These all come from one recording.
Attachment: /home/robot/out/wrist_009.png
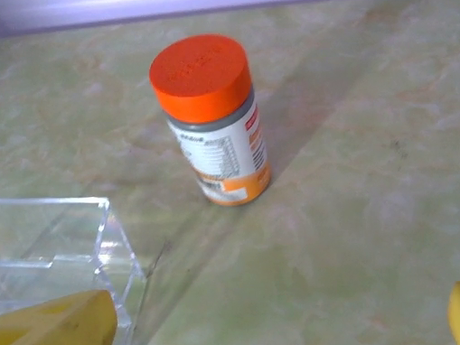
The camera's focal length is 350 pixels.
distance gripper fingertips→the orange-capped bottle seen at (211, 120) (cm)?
11.1
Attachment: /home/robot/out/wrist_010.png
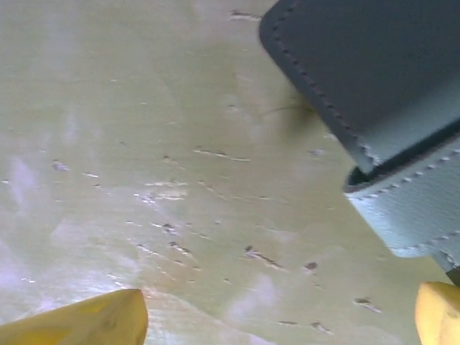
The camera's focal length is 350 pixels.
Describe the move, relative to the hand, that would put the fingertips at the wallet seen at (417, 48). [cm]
right: 2.7 / up: 6.4 / forward: 0.4
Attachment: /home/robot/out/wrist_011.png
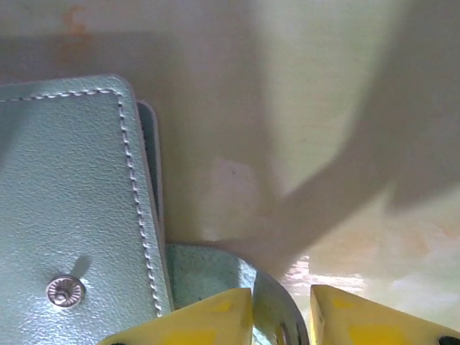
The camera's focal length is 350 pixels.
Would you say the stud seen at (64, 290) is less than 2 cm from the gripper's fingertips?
No
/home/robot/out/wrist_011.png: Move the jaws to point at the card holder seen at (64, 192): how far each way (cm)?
left: 5.2 / up: 3.1
